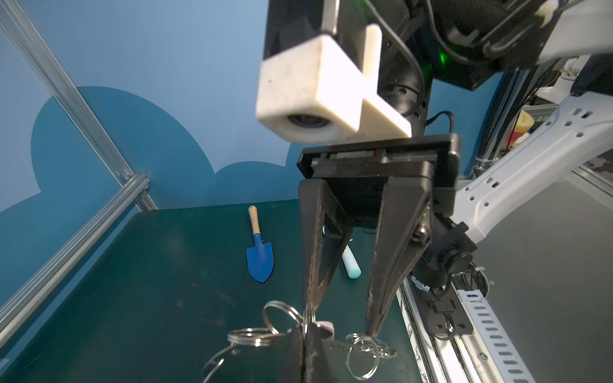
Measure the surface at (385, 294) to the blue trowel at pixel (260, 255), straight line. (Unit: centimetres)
40 centimetres
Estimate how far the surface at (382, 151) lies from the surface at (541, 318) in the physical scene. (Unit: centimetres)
48 centimetres
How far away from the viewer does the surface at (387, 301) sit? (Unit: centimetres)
12 centimetres
